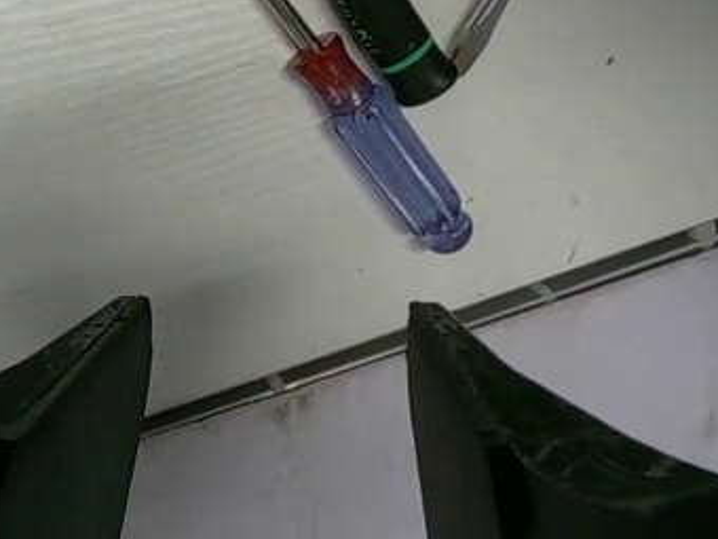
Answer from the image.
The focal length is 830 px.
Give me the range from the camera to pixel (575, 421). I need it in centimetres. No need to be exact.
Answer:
~9 cm.
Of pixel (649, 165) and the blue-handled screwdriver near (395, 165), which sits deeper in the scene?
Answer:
Pixel (649, 165).
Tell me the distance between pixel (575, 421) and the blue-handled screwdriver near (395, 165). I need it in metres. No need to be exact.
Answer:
~0.14 m.
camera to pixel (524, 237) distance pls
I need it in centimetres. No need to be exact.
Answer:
~27 cm.
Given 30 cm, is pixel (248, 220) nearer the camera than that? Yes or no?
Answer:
Yes.
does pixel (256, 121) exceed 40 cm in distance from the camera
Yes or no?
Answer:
No.
